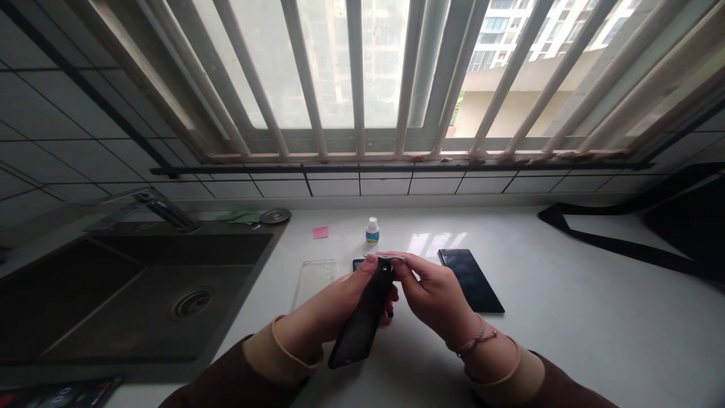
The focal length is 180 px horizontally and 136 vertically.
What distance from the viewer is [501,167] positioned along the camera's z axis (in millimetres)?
500

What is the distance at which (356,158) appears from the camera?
48.1 centimetres

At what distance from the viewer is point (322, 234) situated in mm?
485

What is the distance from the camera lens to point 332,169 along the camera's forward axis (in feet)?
1.627

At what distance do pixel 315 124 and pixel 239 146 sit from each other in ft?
0.709

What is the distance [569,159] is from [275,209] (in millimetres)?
849

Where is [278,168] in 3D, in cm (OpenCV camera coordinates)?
(-24.2, -12.9, 48.9)

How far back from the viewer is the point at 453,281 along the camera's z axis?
233 mm

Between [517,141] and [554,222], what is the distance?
0.327m

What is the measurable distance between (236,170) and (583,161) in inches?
36.98

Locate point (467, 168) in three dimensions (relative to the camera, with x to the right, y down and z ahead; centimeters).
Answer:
(27.7, -13.5, 50.4)

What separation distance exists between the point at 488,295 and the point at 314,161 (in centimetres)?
54.6

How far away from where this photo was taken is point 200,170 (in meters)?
0.488

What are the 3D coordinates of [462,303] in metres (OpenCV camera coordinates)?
(0.115, 0.161, 0.222)

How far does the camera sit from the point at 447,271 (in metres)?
0.240

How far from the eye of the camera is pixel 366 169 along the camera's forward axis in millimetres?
508

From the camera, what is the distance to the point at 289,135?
0.449 meters

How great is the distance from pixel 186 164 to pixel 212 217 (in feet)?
0.719
